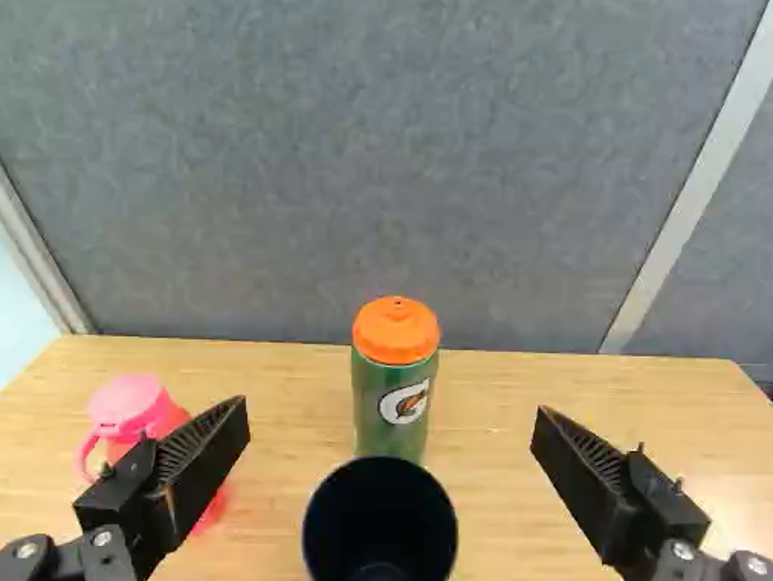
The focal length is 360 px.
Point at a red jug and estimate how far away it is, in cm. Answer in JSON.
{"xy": [127, 410], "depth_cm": 25.5}
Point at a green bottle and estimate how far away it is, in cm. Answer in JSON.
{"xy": [378, 390], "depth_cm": 29.4}
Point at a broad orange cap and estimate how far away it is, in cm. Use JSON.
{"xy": [396, 331], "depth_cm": 27.6}
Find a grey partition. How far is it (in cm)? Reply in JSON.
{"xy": [347, 147], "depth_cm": 41.0}
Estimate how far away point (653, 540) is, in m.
0.107
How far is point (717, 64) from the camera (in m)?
0.353
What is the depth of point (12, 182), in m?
0.434
